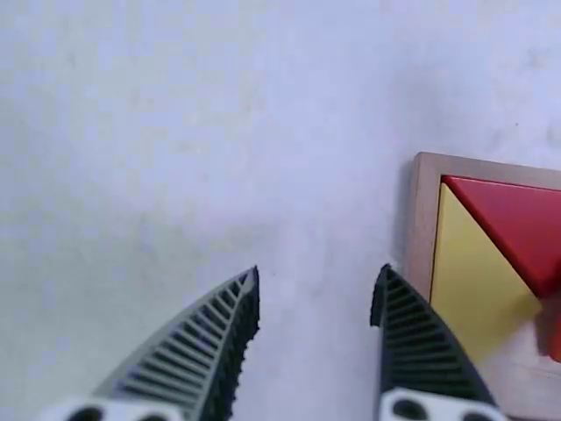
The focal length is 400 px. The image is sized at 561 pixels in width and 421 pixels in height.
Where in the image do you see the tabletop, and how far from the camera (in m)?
[176,132], 0.169 m

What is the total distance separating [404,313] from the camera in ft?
0.367

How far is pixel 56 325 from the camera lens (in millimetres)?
158

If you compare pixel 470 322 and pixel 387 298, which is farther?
pixel 470 322

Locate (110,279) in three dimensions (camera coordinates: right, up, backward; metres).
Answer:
(-0.065, -0.030, -0.161)

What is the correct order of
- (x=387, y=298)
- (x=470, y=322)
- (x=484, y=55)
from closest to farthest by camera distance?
1. (x=387, y=298)
2. (x=470, y=322)
3. (x=484, y=55)

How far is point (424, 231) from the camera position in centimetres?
16.4

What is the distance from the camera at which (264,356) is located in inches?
6.29

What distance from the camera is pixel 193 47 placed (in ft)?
0.571

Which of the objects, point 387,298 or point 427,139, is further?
point 427,139

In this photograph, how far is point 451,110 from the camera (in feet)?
0.580

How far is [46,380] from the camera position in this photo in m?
0.156

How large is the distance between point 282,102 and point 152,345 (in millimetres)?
115

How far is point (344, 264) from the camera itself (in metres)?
0.165

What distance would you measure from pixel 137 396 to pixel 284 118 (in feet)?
0.402

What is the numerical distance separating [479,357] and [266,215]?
101 millimetres

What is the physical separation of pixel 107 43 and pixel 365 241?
5.46 inches

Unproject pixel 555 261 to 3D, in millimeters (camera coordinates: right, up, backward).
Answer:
(116, -23, -163)
